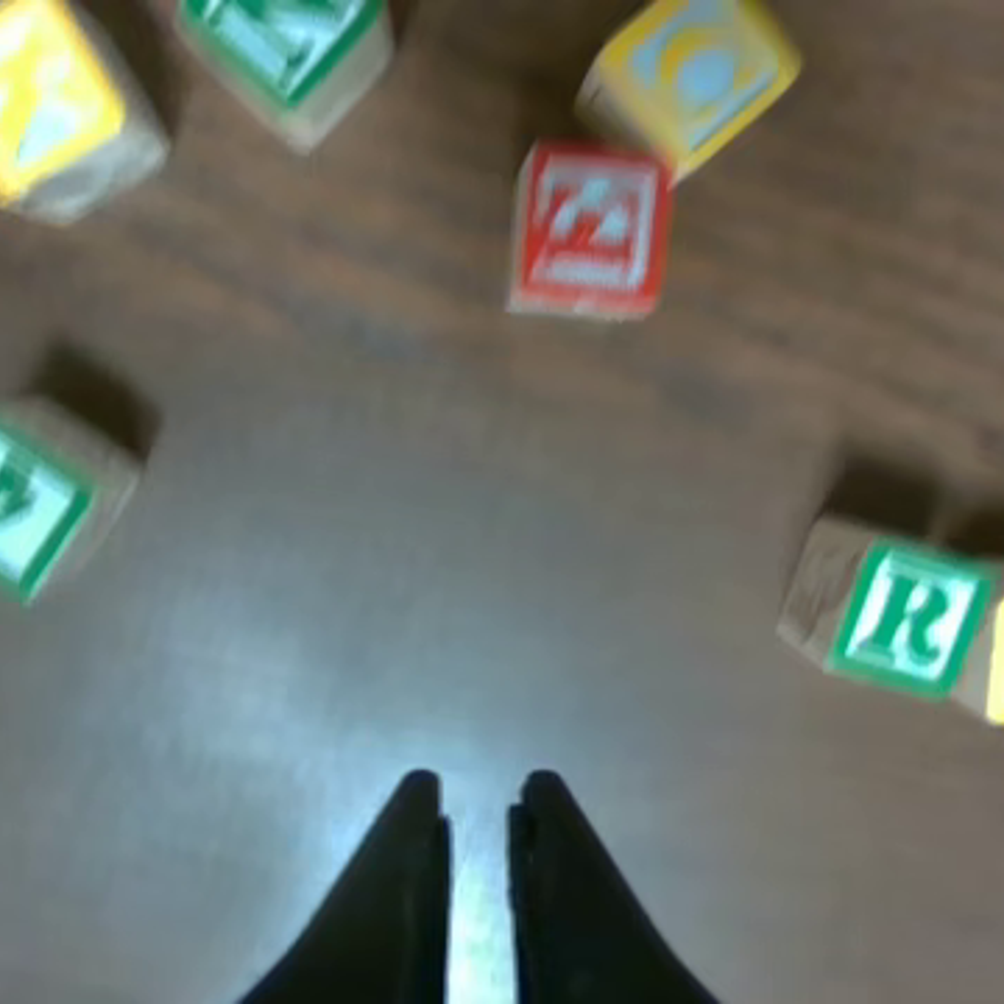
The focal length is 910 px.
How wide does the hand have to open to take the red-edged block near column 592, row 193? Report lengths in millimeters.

30 millimeters.

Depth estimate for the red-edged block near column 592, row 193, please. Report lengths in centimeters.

18.1 centimeters.

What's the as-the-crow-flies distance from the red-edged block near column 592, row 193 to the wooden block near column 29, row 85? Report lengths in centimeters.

11.1 centimeters.

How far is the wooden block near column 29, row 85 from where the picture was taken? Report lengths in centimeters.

17.3 centimeters.

